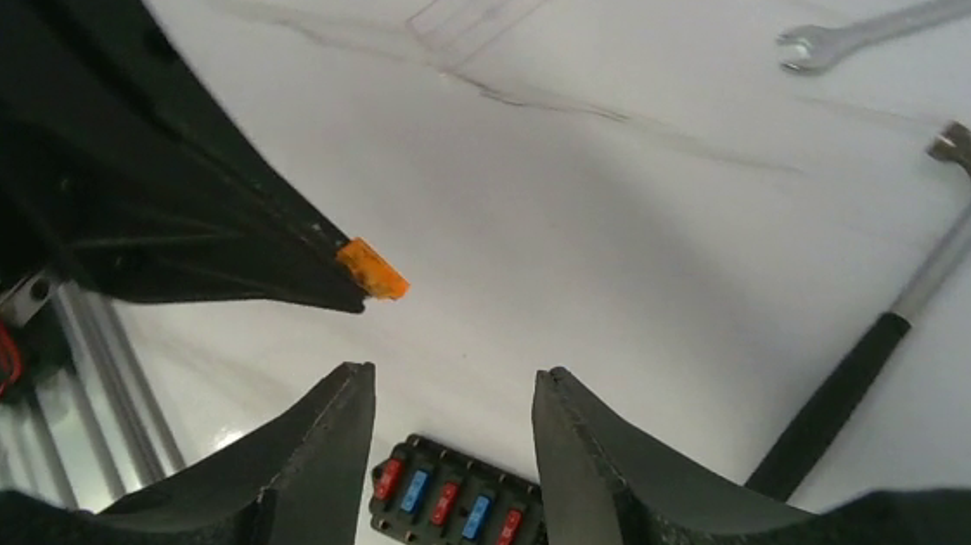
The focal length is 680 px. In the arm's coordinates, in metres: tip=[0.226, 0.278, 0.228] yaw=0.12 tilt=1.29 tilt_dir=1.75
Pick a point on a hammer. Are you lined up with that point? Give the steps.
Hammer: at (816, 426)
Spot straight below the gripper: (536, 498)
Offset right in the image ≈ 0.131 m
Offset up in the image ≈ 0.026 m
Image right, in the arm's axes = (cos(yaw), sin(yaw)) = (cos(0.12), sin(0.12)) = (0.993, 0.120)
Image up, in the arm's axes = (-sin(yaw), cos(yaw)) = (-0.120, 0.993)
Move = offset right × image right + offset up × image up = 0.131 × (0.993, 0.120) + 0.026 × (-0.120, 0.993) = (0.127, 0.042) m
Target = tip + move = (0.226, 0.278) + (0.127, 0.042) = (0.353, 0.320) m
Length of the move = √(0.127² + 0.042²) = 0.134 m
Lined up (within 0.02 m)? 0.134 ≥ 0.02, so no
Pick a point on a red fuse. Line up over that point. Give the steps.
Red fuse: at (513, 525)
Spot straight below the gripper: (536, 498)
Offset right in the image ≈ -0.008 m
Offset up in the image ≈ -0.016 m
Image right, in the arm's axes = (cos(yaw), sin(yaw)) = (cos(0.12), sin(0.12)) = (0.993, 0.120)
Image up, in the arm's axes = (-sin(yaw), cos(yaw)) = (-0.120, 0.993)
Move = offset right × image right + offset up × image up = -0.008 × (0.993, 0.120) + (-0.016) × (-0.120, 0.993) = (-0.006, -0.017) m
Target = tip + move = (0.226, 0.278) + (-0.006, -0.017) = (0.220, 0.261) m
Length of the move = √((-0.006)² + (-0.017)²) = 0.018 m
Lined up to begin with (within 0.02 m)? 0.018 < 0.02, so yes
